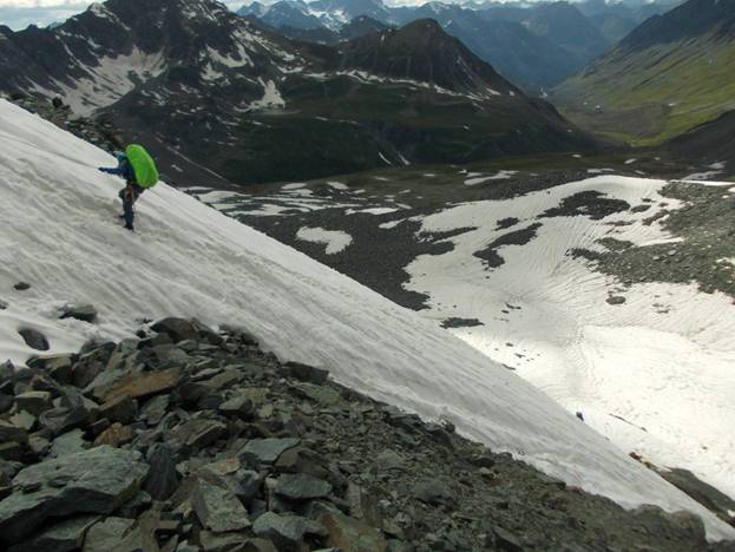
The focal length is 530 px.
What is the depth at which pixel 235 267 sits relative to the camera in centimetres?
1770

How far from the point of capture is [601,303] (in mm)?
42875

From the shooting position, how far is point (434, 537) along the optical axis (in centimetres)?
840

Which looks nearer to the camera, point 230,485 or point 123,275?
point 230,485

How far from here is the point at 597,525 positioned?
12.8 m

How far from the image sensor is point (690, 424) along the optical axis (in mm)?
26859

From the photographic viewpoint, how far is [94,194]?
16.5 metres

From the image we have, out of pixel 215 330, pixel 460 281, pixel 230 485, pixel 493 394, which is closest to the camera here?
pixel 230 485

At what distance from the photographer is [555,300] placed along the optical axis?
149 ft

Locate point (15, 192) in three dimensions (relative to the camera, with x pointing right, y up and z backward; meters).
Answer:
(-9.88, 2.34, -14.98)

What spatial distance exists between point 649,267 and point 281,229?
44047 mm

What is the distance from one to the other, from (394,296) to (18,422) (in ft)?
134

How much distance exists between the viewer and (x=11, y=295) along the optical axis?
11.7 m

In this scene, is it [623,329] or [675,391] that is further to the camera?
[623,329]

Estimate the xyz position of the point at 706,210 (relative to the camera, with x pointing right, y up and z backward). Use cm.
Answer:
(3141, 607, -4947)

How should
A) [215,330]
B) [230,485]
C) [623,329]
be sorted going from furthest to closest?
[623,329]
[215,330]
[230,485]

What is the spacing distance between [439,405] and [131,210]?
433 inches

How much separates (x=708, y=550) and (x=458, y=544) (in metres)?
10.5

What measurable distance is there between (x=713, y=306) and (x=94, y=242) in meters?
39.2

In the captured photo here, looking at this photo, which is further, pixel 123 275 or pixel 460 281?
pixel 460 281

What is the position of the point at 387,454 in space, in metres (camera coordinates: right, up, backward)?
(0.40, -3.56, -10.61)

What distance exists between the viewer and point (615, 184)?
59406mm

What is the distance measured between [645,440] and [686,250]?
83.9 feet
